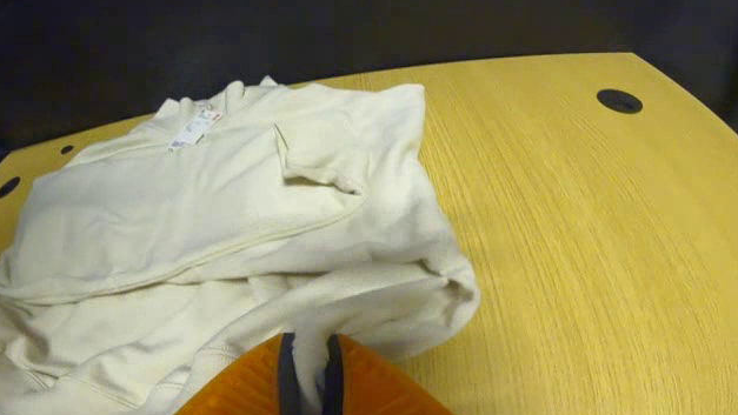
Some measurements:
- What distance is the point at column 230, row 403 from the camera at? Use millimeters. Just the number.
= 89
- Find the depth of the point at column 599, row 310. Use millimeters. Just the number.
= 154
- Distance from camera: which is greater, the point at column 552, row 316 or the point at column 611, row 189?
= point at column 611, row 189
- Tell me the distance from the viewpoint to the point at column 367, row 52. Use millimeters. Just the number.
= 355
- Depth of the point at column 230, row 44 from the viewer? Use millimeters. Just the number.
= 327
